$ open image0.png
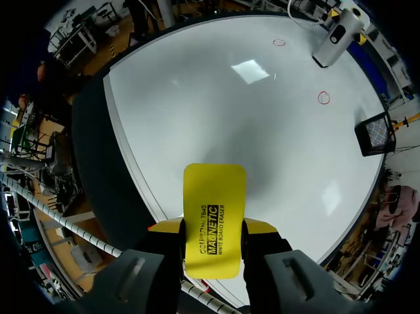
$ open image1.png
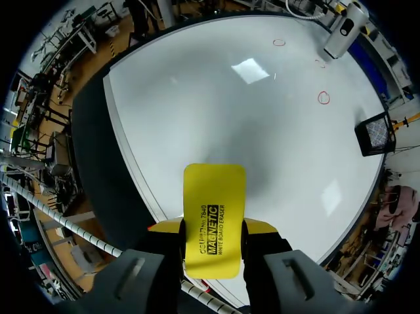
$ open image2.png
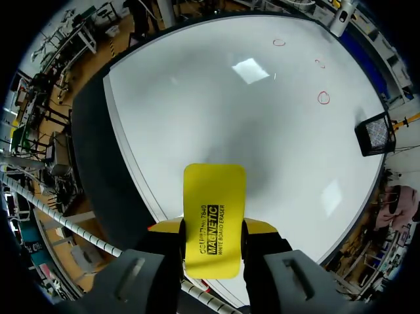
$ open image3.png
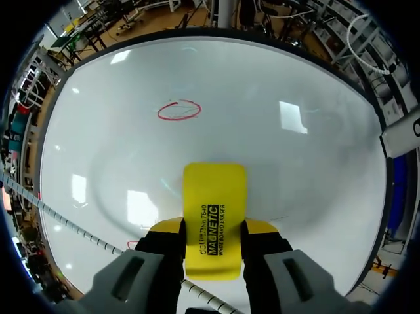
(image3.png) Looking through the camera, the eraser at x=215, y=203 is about 3.7 inches away.
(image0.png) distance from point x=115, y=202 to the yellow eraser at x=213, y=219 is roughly 6.6 inches
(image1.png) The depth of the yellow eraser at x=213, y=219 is 3.6 inches.
